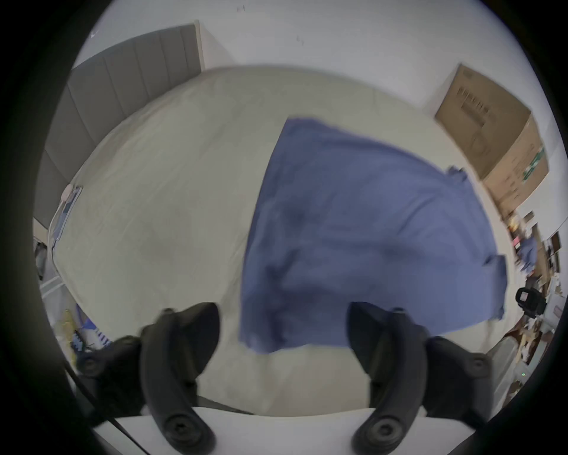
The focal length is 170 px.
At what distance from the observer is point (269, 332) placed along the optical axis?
0.148m

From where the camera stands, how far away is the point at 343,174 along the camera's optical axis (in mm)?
246

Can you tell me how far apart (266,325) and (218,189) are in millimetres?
180

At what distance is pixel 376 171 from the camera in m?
0.258

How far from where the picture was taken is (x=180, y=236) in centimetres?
17.9

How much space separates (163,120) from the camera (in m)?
0.317

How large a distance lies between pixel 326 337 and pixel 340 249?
0.103 metres

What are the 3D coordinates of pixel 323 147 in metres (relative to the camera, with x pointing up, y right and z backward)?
(0.144, 0.070, -0.274)

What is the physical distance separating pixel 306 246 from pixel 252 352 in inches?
5.21

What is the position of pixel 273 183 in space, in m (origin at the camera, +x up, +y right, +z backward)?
(0.061, -0.015, -0.225)

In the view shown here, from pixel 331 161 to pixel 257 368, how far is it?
1.003 ft

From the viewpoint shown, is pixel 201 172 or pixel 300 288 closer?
pixel 300 288

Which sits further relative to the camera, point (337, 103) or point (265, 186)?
point (337, 103)

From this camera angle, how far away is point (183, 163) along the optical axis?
0.772 ft

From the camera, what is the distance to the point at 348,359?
0.145 m

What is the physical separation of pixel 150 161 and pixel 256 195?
0.780 feet

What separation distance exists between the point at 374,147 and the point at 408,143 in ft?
0.637

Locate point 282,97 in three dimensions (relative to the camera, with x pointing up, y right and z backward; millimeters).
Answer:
(374, -5, -384)

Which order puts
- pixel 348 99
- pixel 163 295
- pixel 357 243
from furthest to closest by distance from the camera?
pixel 348 99 → pixel 357 243 → pixel 163 295

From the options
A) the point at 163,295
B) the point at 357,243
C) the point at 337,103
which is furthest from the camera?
the point at 337,103

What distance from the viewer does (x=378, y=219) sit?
0.216 meters

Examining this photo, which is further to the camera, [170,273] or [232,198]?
[232,198]

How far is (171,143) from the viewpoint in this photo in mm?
264
